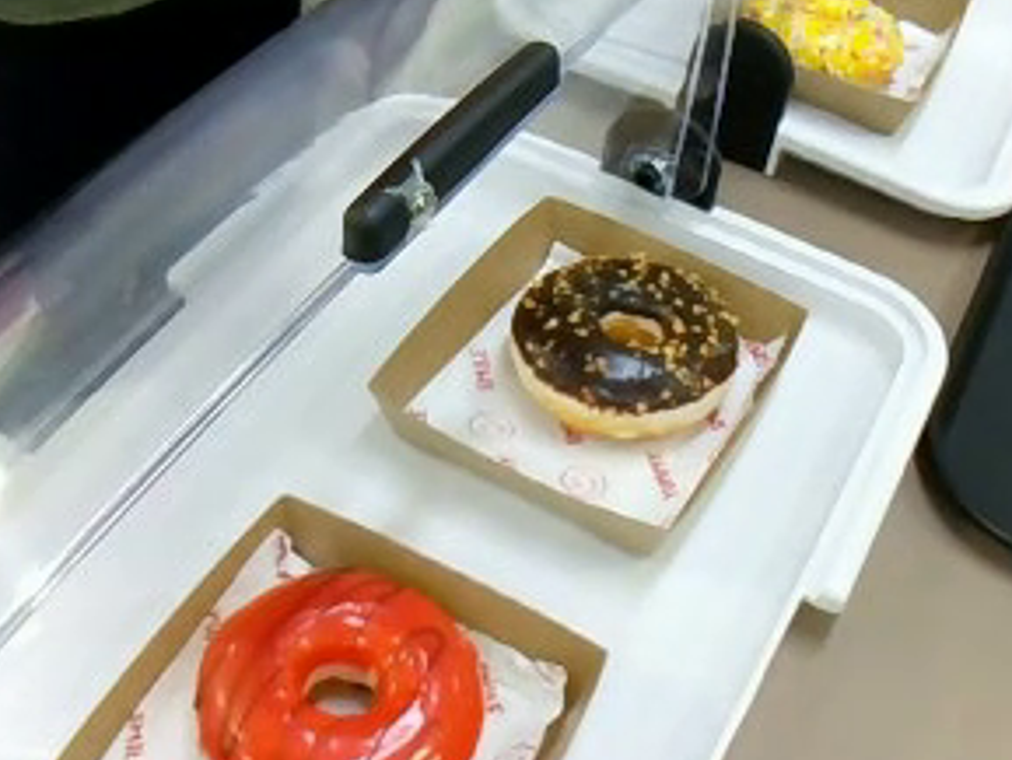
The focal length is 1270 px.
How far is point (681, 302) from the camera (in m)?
0.531
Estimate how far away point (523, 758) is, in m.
0.411
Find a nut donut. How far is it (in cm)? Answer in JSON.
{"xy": [625, 341], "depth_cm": 51.6}
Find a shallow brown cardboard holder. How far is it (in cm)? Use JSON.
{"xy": [330, 541], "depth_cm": 43.7}
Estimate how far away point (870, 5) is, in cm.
71.6
